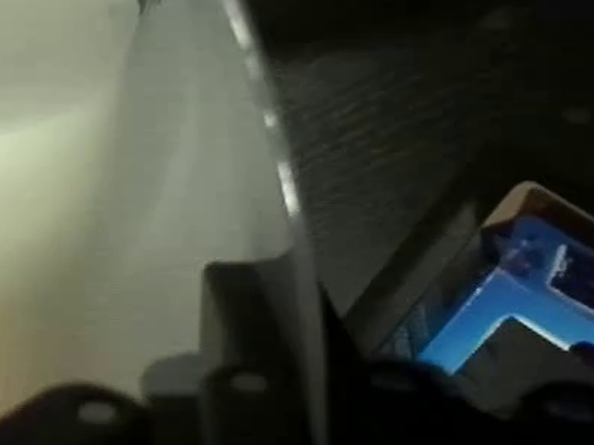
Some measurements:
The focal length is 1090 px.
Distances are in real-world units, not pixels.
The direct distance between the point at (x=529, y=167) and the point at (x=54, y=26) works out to 20.2 cm.
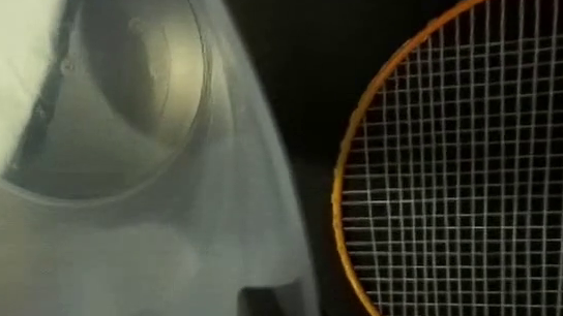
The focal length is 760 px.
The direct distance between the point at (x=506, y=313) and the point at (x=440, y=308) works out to 4.3 cm.
